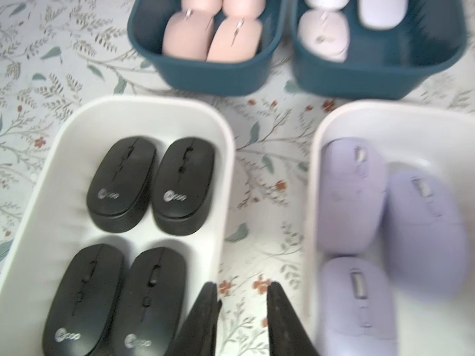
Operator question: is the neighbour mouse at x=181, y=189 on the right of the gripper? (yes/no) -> No
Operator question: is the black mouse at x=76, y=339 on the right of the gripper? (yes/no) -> No
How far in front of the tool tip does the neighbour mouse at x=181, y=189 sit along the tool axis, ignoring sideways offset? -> Approximately 0.130 meters
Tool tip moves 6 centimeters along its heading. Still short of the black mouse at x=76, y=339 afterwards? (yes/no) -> No
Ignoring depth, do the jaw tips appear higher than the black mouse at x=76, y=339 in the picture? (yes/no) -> Yes
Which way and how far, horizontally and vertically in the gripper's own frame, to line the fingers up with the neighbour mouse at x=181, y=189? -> 0.064 meters to the left, 0.026 meters down
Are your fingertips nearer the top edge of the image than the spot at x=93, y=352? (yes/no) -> Yes
